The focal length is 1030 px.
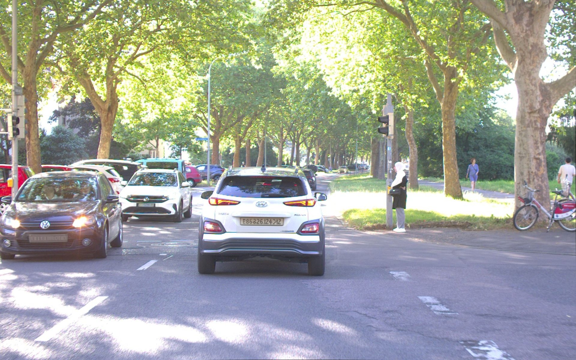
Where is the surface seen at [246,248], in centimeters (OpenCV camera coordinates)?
(-52, 95, 1359)

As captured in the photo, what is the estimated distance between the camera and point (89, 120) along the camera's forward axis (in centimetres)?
7640

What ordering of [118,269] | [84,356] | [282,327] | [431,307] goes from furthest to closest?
[118,269], [431,307], [282,327], [84,356]

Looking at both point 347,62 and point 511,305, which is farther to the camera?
point 347,62

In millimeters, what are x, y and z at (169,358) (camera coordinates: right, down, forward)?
(-963, 1482, 8449)

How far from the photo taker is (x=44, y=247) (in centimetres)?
1654

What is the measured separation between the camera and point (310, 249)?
13.7m

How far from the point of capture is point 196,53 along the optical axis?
40.7 meters

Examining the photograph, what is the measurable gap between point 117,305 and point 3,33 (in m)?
24.3

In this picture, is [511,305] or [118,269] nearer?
[511,305]

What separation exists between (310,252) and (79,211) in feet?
16.2

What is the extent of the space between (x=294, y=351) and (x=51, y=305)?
3830 mm

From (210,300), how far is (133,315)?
1478 mm

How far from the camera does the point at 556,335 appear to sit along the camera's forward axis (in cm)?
965

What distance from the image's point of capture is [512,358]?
8.53 metres

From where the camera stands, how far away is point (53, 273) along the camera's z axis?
15.0m

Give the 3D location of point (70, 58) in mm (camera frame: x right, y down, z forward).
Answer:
(-8768, -4773, 41696)

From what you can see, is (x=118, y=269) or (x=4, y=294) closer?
(x=4, y=294)

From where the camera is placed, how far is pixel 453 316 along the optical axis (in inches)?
430

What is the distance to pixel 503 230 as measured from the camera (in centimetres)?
2407

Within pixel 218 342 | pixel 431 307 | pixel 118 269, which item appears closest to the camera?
pixel 218 342

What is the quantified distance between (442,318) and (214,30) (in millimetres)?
34308

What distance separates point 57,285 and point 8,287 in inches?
24.8
